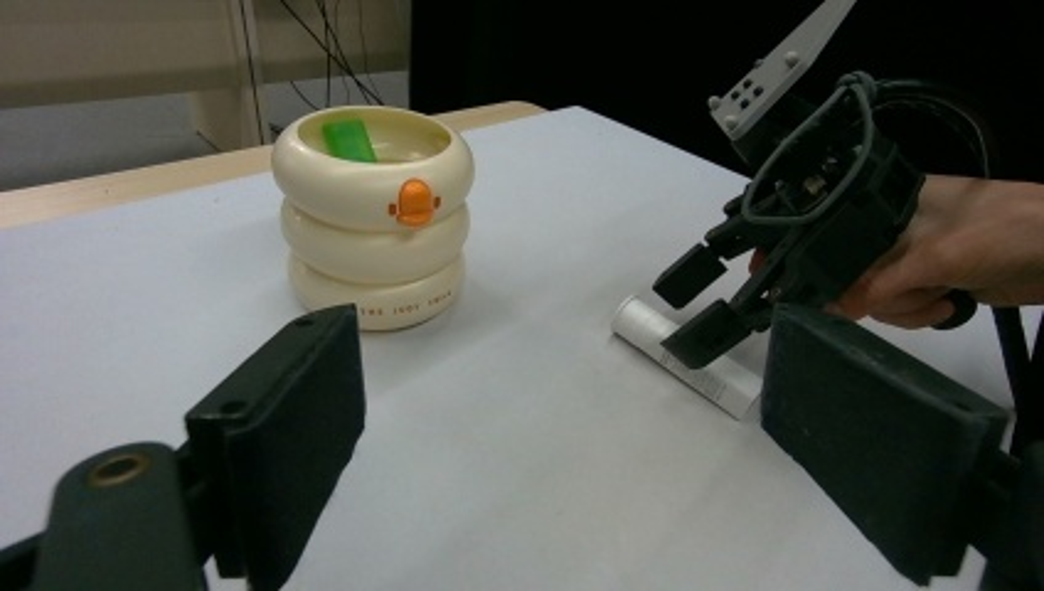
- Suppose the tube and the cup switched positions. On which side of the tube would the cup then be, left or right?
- Right.
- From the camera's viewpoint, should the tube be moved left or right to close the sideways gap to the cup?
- Left.
